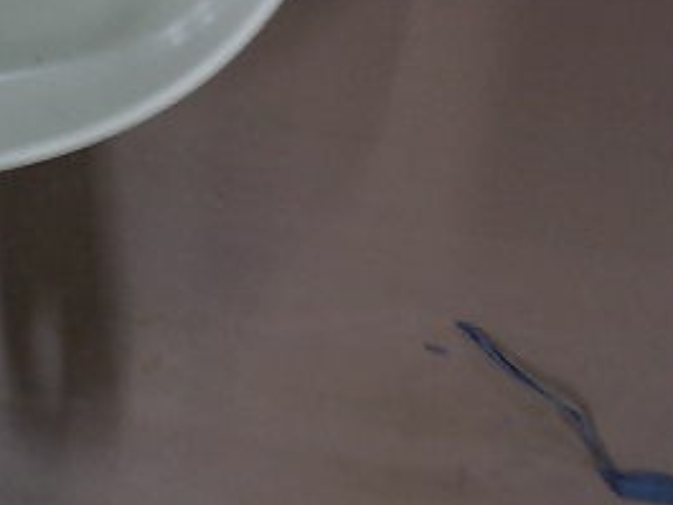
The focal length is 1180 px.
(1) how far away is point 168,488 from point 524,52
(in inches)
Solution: 6.3 in.
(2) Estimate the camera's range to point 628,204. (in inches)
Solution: 13.1 in.
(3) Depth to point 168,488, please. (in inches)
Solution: 13.5 in.
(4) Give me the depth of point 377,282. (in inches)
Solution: 13.1 in.
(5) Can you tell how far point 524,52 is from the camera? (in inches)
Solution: 12.7 in.
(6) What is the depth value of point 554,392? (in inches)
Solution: 13.6 in.
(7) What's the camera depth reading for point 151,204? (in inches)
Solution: 12.8 in.
